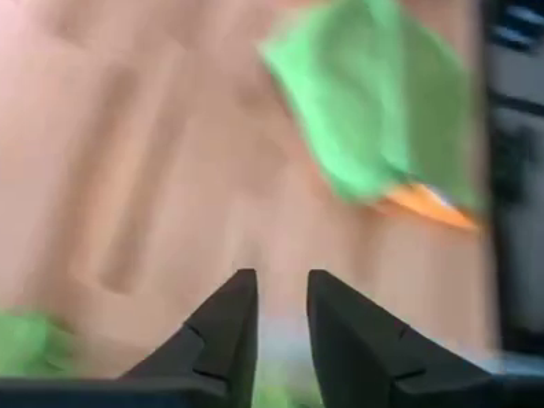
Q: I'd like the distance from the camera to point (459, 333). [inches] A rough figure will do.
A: 16 in.
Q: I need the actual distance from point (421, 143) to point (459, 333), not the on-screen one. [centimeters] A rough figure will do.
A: 17 cm.
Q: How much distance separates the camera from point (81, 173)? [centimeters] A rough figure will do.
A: 40 cm.
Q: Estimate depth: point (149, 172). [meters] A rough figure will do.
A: 0.41 m.
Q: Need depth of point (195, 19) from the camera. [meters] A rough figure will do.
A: 0.50 m.
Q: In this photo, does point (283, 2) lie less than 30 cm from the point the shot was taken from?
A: No.
